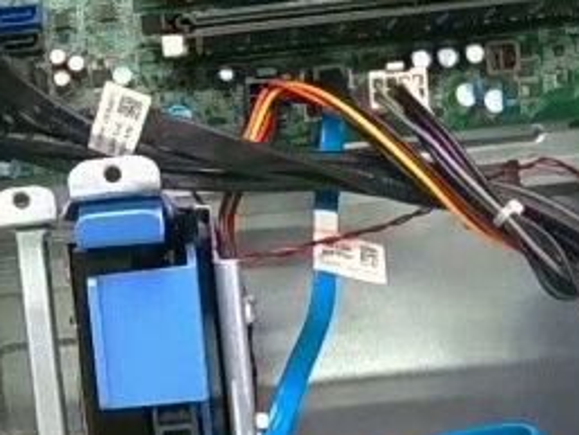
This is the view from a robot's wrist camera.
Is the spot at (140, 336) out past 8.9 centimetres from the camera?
yes
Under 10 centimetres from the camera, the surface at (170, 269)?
no
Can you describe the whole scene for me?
This is the inside of a computer case, with a green circuit board along the top and bare grey metal below. Black, red, orange and yellow wires run across the middle, and a flat blue cable hangs down from the board. On the left, a bright blue plastic part sits among metal brackets.
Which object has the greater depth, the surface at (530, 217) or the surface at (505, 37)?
the surface at (505, 37)
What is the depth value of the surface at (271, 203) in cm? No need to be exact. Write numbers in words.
thirty-three centimetres
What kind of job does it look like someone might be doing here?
It looks like someone is inspecting or servicing the inside of an opened computer, though no hands or tools are visible.
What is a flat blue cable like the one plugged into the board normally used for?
It looks like a SATA cable, which normally carries data between a motherboard and a storage or optical drive.
